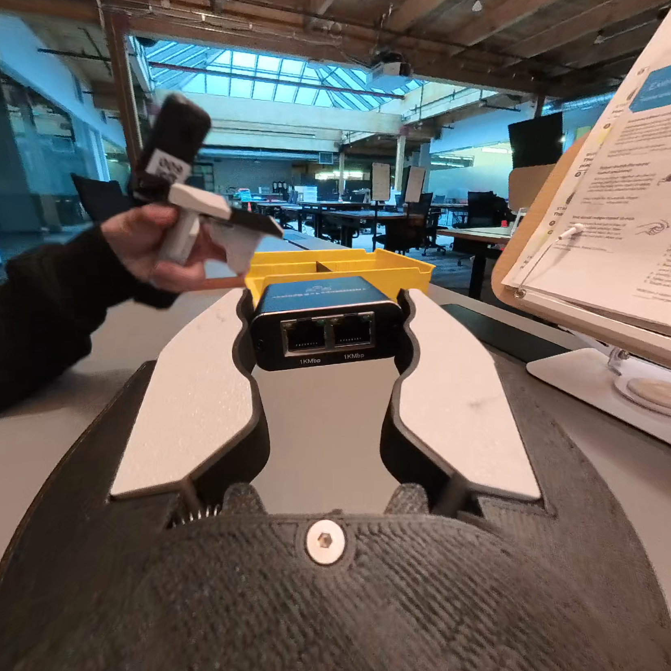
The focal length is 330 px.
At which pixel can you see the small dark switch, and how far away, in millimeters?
[325,318], 110 millimeters

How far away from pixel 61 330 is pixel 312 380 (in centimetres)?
26.2

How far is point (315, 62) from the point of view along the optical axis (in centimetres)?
456.8

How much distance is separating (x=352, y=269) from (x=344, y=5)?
543.5cm

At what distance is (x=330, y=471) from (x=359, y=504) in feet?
0.120

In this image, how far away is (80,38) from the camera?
14.474ft

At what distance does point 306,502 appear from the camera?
24.3cm

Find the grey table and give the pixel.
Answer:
(323,431)

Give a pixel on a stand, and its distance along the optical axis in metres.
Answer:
(594, 371), 0.425 metres

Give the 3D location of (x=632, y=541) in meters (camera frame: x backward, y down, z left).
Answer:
(-0.058, 0.033, -0.049)

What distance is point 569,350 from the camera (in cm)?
48.7

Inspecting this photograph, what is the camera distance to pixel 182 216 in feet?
0.814

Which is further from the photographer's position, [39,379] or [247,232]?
[39,379]

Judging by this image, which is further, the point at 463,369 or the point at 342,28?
the point at 342,28

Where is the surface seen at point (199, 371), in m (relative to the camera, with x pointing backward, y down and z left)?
(-0.086, 0.009, 0.036)

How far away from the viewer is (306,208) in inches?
184.21

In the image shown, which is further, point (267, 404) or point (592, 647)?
point (267, 404)

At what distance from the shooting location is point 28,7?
10.882ft

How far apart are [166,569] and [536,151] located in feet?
7.053

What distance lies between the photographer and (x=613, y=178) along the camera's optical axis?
344mm

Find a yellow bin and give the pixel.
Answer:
(391,268)
